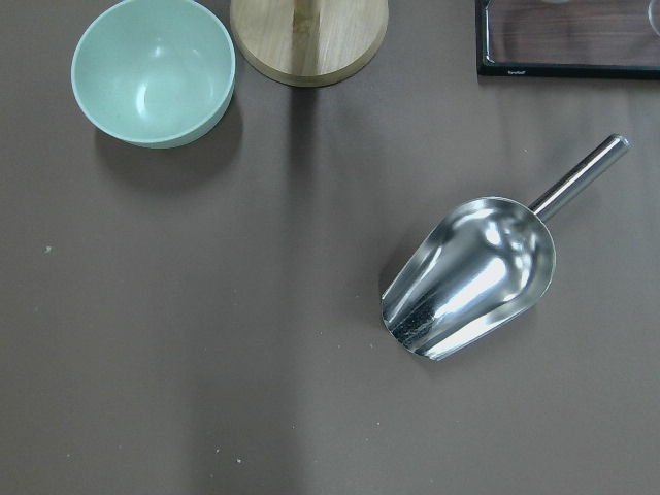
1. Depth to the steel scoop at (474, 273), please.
Roughly 393 millimetres
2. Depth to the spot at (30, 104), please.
Roughly 447 millimetres
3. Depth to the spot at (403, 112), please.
Roughly 446 millimetres
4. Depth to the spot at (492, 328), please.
Roughly 381 millimetres
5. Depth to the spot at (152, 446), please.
Roughly 393 millimetres
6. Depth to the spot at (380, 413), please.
Roughly 398 millimetres
